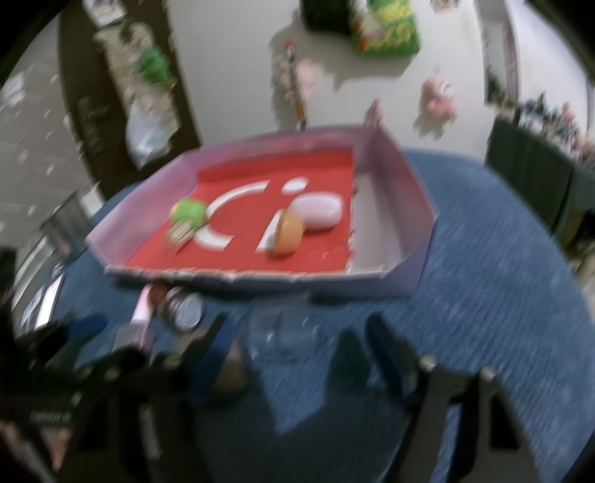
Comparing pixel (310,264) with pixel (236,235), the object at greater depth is pixel (236,235).
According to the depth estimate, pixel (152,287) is 17 centimeters from the camera.
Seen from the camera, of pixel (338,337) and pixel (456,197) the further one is pixel (456,197).
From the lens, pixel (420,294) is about 15 centimeters away.
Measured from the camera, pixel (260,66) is 88 centimeters away.
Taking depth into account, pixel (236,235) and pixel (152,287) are 10 centimeters apart.
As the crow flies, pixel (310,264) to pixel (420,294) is 9 centimeters.
